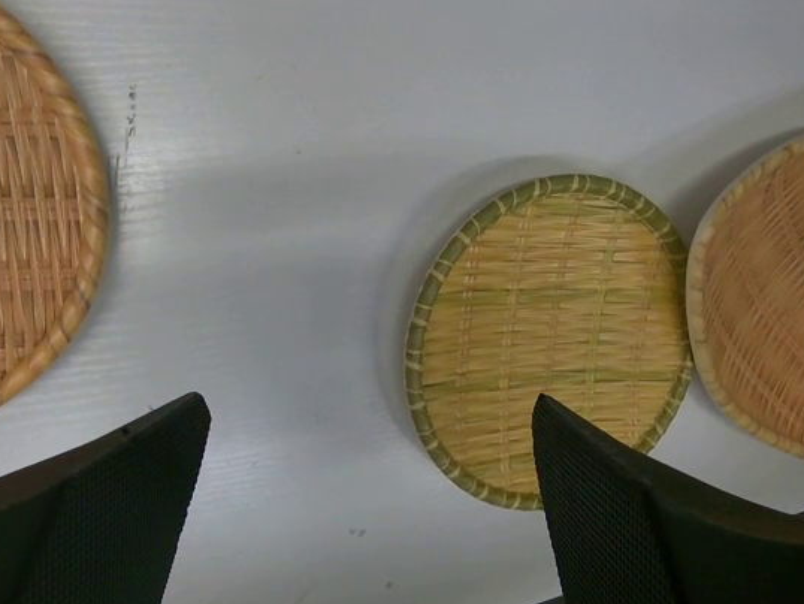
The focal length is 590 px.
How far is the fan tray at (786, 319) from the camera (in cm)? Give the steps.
True size ≈ 17.8 cm
Opposite edges: (777, 148), (777, 447)
Apparent size = 447 − 148 = 299 px
Distance from the camera = focal length × true size ÷ apparent size = 590 × 17.8 ÷ 299 = 35.1 cm
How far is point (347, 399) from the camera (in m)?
0.293
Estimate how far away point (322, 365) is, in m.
0.285
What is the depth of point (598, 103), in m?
0.304
